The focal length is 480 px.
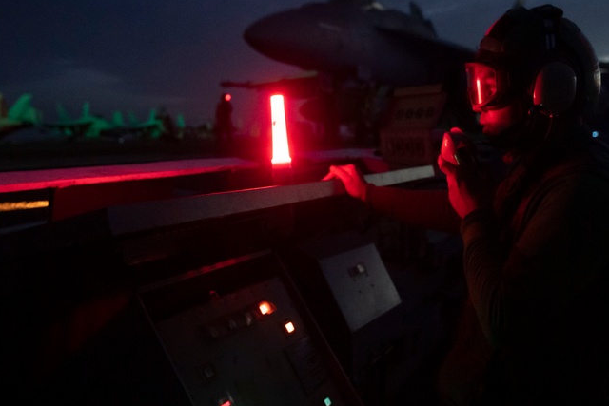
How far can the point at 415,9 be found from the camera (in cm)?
2156

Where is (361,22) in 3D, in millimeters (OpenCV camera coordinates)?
(1794, -5716, 14986)

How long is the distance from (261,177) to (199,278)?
102 centimetres

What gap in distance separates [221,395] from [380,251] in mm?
2568

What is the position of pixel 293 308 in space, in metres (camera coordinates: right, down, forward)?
(-0.05, 0.49, 2.20)

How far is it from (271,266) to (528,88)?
1.33 m

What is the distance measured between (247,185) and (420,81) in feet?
50.8

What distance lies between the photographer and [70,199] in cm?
223

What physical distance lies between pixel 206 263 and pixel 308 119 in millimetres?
15495

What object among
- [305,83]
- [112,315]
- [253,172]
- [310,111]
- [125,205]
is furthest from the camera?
[305,83]

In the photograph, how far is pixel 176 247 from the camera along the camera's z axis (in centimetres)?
187

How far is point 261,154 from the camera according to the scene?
138 inches

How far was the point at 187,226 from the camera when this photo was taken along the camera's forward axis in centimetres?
189

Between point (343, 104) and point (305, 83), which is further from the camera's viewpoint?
point (305, 83)

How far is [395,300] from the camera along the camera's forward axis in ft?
8.97

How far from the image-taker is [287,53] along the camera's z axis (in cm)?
1396

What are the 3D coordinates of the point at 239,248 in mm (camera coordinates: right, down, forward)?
(-298, 209, 2203)

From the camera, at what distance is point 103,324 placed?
170 centimetres

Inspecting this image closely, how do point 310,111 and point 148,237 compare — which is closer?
point 148,237

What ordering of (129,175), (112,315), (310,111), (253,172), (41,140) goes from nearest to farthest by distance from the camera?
1. (112,315)
2. (129,175)
3. (253,172)
4. (310,111)
5. (41,140)

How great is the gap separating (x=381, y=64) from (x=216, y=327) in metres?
14.8

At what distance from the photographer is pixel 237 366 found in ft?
6.01
